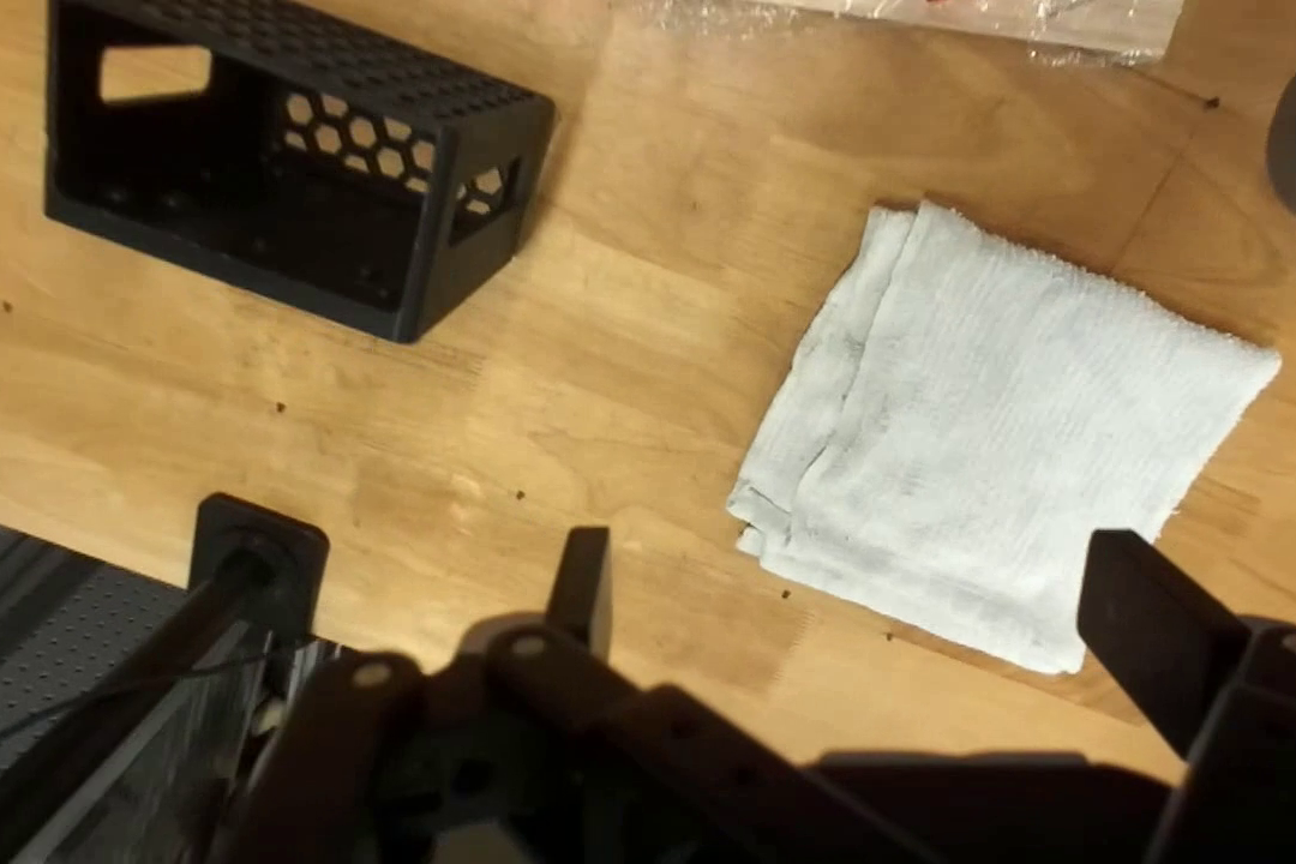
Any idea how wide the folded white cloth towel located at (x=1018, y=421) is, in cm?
It's about 20.4 cm across.
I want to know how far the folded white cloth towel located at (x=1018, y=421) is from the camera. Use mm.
Maybe 436 mm.
